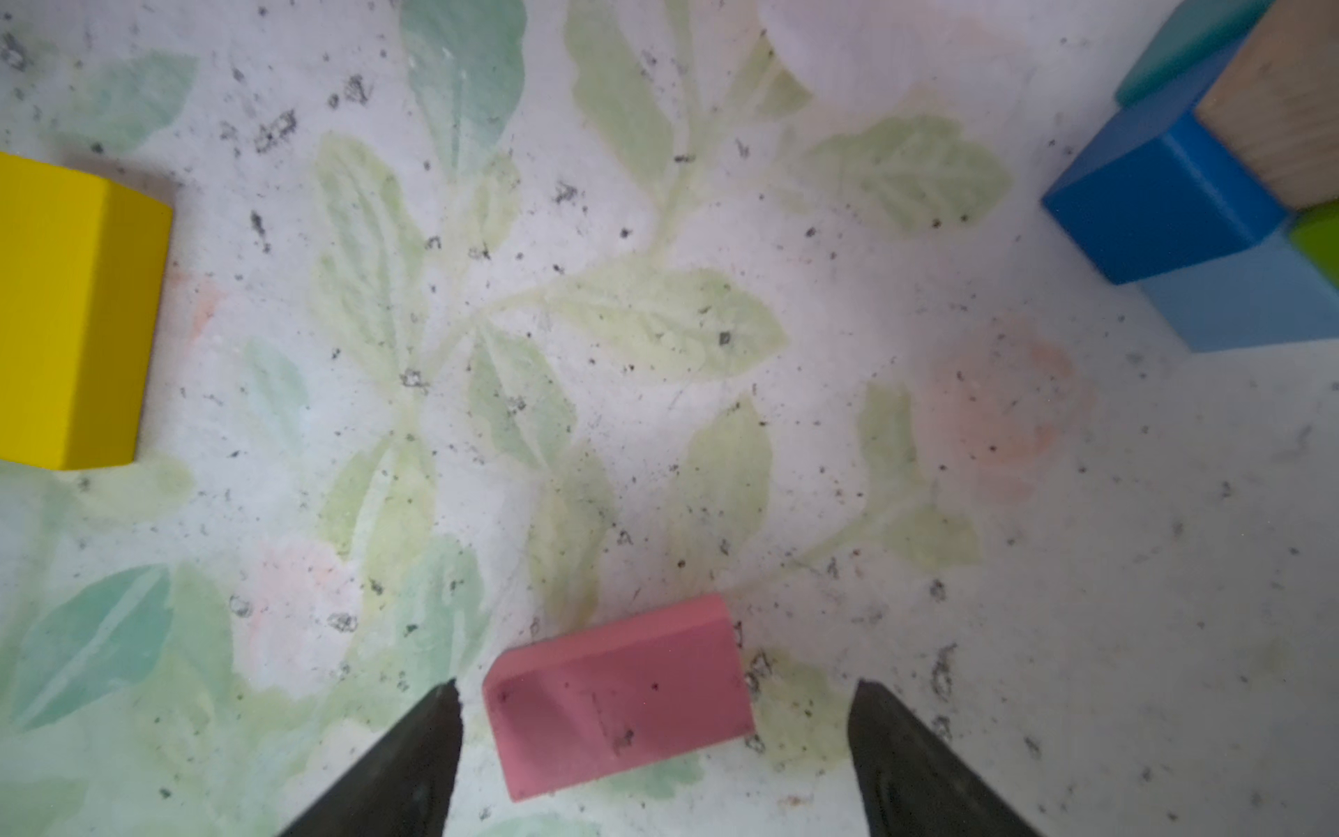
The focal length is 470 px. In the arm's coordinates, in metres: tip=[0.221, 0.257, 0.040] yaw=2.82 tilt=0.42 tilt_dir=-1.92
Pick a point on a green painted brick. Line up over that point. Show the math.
Green painted brick: pixel (1206, 24)
Spot straight below the gripper: (651, 668)
Gap right in the image ≈ 0.125 m
Gap up in the image ≈ 0.138 m
Image right, in the arm's axes = (cos(yaw), sin(yaw)) = (cos(2.82), sin(2.82)) = (-0.949, 0.316)
Image up, in the arm's axes = (-sin(yaw), cos(yaw)) = (-0.316, -0.949)
Move = gap right · image right + gap up · image up = 0.125 · (-0.949, 0.316) + 0.138 · (-0.316, -0.949) = (-0.162, -0.091) m
Target = tip + move = (0.221, 0.257) + (-0.162, -0.091) = (0.059, 0.166) m
Length of the move = √((-0.162)² + (-0.091)²) = 0.186 m
Already lined up (within 0.02 m)? 0.186 ≥ 0.02, so no
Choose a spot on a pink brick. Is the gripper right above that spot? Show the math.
Pink brick: pixel (611, 699)
Spot straight below the gripper: (651, 668)
Gap right in the image ≈ -0.009 m
Gap up in the image ≈ -0.006 m
Image right, in the arm's axes = (cos(yaw), sin(yaw)) = (cos(2.82), sin(2.82)) = (-0.949, 0.316)
Image up, in the arm's axes = (-sin(yaw), cos(yaw)) = (-0.316, -0.949)
Move = gap right · image right + gap up · image up = -0.009 · (-0.949, 0.316) + (-0.006) · (-0.316, -0.949) = (0.010, 0.003) m
Target = tip + move = (0.221, 0.257) + (0.010, 0.003) = (0.231, 0.260) m
Length of the move = √(0.010² + 0.003²) = 0.010 m
Lined up (within 0.02 m)? 0.010 < 0.02, so yes
